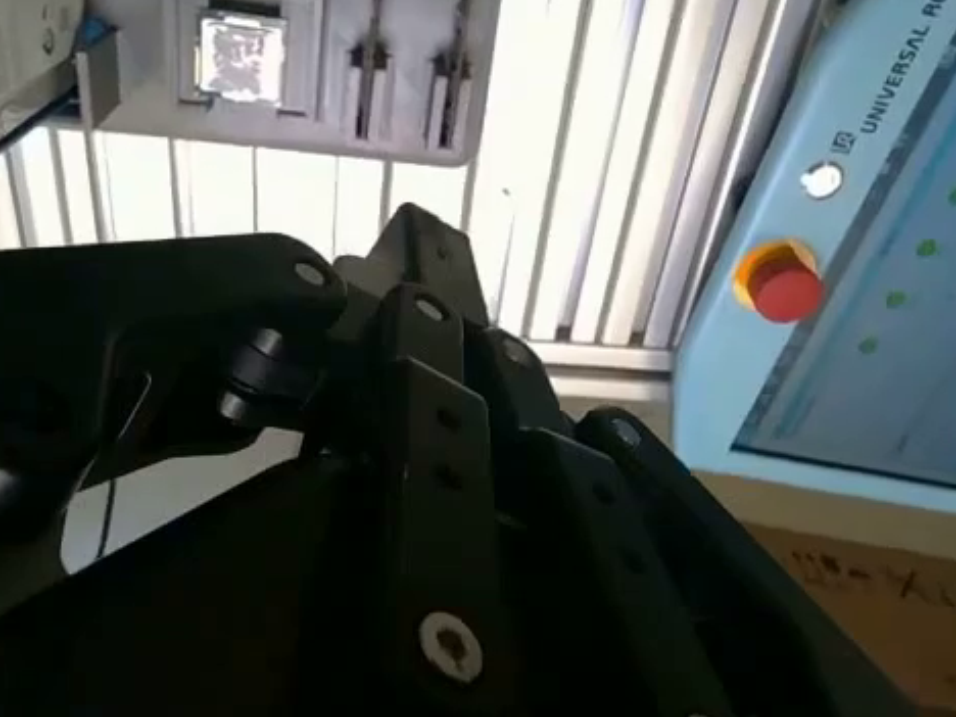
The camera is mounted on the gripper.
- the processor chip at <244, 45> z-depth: 336 mm
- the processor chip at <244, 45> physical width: 35 mm
